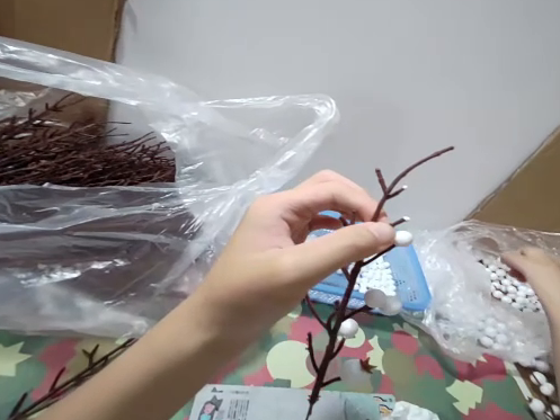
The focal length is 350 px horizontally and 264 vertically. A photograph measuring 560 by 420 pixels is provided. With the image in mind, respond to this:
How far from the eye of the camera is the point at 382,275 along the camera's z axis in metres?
0.546

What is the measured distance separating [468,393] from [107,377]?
16.79 inches

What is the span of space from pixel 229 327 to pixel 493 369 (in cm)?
47.1

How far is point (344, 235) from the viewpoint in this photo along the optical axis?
5.75 inches

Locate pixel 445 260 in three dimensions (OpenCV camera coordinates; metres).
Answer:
(0.257, 0.102, 0.537)

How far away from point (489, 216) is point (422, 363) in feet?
1.034

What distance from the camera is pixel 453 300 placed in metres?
0.487

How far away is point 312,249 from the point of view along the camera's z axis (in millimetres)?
145

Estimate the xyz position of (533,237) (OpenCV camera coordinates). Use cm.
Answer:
(42.2, 6.2, 54.9)

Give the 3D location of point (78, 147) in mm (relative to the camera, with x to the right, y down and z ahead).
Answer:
(-257, -111, 485)

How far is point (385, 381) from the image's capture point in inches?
16.55

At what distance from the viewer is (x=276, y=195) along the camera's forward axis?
178 mm

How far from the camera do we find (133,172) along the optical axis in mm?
437

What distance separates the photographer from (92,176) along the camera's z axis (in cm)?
42.5

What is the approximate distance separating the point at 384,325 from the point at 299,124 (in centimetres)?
36.2

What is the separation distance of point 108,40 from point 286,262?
17.42 inches

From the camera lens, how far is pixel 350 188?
0.583 feet

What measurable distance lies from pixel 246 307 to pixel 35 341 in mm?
321
